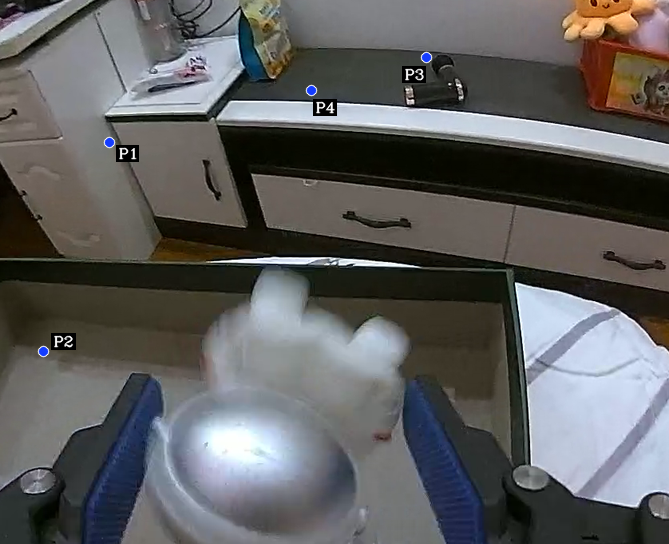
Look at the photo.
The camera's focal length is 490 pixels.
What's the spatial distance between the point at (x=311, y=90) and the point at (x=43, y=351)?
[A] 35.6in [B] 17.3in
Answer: A
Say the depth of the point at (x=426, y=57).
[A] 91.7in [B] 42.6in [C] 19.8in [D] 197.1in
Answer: B
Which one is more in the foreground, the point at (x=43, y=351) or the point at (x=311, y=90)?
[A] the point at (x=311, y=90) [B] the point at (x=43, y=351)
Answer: B
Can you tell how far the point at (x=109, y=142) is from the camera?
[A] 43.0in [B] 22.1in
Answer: A
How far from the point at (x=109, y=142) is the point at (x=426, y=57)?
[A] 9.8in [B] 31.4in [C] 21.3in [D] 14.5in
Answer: B
